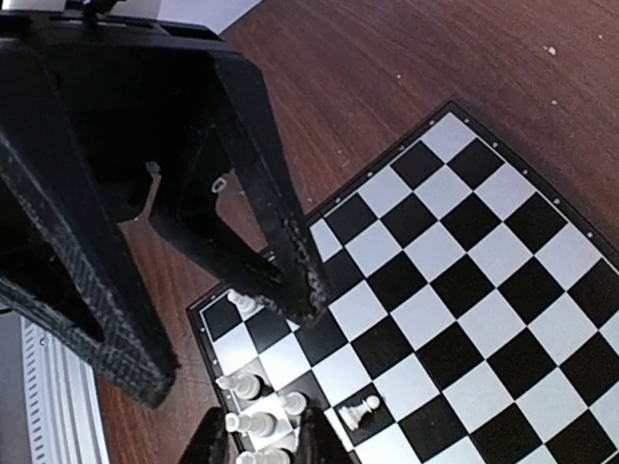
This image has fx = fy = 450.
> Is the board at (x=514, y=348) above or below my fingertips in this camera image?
In the camera image, the board at (x=514, y=348) is above the fingertips.
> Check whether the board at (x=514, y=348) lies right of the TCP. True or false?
true
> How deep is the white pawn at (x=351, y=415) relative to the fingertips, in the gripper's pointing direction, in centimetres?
11.4 cm forward.
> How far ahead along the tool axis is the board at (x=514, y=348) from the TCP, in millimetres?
103 mm or so.
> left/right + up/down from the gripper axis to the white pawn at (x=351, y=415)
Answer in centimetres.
You'd move 5.8 cm right and 14.7 cm down.
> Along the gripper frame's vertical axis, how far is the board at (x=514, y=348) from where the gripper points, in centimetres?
It's 8.8 cm down in the gripper's frame.
